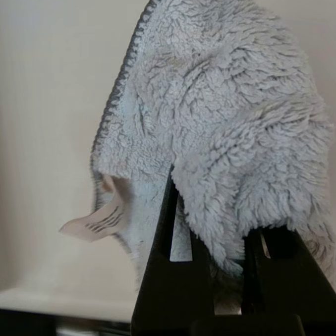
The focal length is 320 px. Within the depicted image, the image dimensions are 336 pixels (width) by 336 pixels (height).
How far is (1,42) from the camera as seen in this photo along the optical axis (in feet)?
0.74

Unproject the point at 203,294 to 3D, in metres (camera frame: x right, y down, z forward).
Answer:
(0.008, 0.028, 0.071)

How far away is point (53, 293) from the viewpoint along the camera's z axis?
24.2 cm

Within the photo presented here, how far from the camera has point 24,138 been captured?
23.0 cm

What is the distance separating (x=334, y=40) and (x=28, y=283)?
10.25 inches

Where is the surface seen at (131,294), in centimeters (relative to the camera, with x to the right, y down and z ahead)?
(-2.5, 8.6, 21.9)

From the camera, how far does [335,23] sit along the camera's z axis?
6.04 inches

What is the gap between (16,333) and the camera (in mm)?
270

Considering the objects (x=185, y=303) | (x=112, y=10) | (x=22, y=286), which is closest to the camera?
(x=185, y=303)

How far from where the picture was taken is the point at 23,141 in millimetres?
231

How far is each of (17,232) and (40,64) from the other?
0.12m

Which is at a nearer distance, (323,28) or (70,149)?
(323,28)

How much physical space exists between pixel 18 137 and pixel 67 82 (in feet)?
0.18

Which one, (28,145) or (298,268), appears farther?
(28,145)

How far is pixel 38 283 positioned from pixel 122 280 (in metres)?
0.07

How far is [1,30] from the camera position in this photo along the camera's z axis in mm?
223

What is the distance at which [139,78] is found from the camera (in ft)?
0.37
